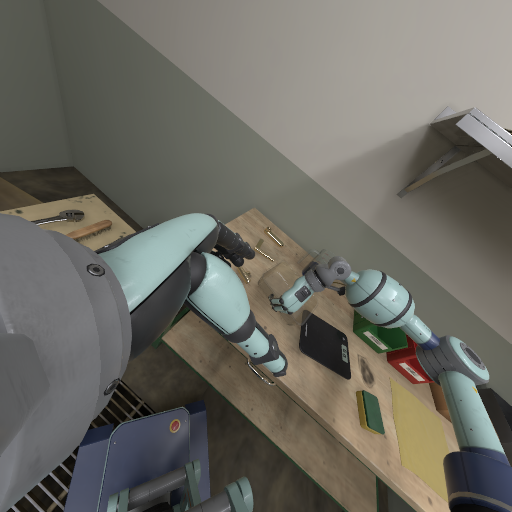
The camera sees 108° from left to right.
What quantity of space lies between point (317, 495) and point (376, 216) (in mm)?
1669

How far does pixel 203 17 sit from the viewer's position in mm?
739

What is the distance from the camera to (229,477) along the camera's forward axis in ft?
3.245

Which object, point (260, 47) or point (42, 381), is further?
point (260, 47)

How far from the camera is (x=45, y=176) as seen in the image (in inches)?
59.29

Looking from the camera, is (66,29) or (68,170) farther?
(68,170)

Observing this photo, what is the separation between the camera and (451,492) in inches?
10.17

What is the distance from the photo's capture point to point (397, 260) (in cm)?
83.5

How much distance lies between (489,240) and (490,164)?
300 mm

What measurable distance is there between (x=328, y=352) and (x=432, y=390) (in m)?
0.607

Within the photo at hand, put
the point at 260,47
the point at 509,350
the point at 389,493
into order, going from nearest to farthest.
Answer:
the point at 260,47 → the point at 509,350 → the point at 389,493

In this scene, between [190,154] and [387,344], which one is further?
[190,154]

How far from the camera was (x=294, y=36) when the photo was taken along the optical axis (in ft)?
2.124

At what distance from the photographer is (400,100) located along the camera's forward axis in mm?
605

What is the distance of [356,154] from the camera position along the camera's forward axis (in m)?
0.723

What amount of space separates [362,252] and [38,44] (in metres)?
2.237

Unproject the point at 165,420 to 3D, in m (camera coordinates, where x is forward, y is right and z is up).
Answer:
(0.863, -0.424, -0.771)

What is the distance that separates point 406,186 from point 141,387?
160.7 cm

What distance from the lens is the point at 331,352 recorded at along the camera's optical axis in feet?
2.131

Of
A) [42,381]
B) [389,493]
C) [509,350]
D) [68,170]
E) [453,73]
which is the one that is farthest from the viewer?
[68,170]

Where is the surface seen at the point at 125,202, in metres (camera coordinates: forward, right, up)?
(1.593, -1.129, 0.463)

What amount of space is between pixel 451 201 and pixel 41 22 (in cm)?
231.3

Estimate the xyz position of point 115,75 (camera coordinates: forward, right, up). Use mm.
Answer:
(1047, -799, 1027)
